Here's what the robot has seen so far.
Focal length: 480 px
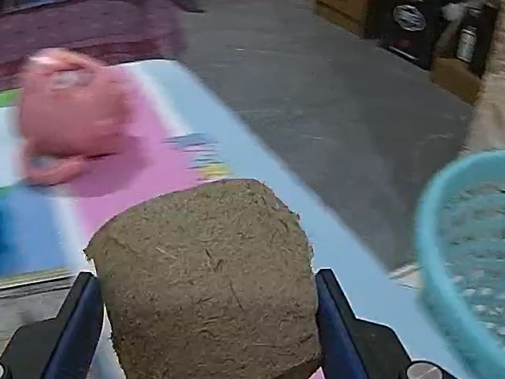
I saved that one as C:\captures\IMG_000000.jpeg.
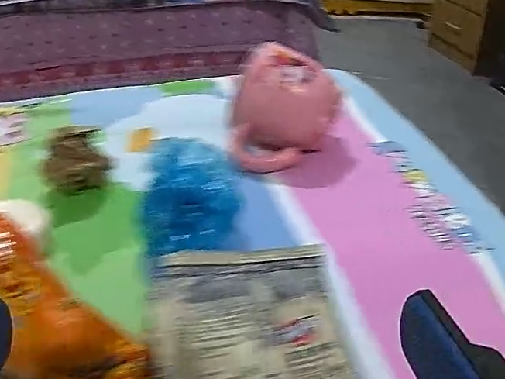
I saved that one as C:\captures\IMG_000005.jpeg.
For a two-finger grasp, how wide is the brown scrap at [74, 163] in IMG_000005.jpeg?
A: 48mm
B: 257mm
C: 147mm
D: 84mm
A: 48mm
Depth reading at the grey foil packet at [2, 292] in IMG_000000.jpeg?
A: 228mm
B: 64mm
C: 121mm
A: 228mm
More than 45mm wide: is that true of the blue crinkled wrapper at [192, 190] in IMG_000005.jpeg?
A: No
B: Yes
B: Yes
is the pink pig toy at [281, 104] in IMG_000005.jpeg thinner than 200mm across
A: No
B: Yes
B: Yes
